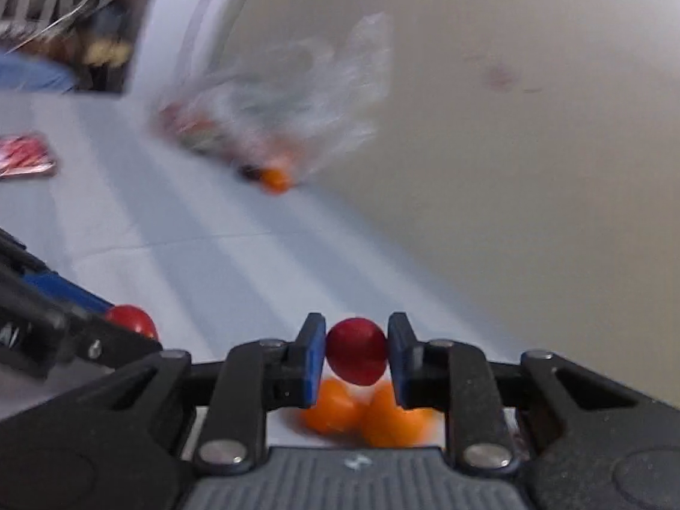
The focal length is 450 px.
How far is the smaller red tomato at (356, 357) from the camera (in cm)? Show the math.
Real size ≈ 2.1 cm
Edge pixels: (356, 317), (356, 385)
Apparent size = 385 − 317 = 68 px
Depth = focal length × real size / apparent size = 450 × 2.1 / 68 = 13.9 cm
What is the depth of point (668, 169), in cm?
33.0
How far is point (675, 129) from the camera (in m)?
0.324
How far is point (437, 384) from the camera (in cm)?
9.5
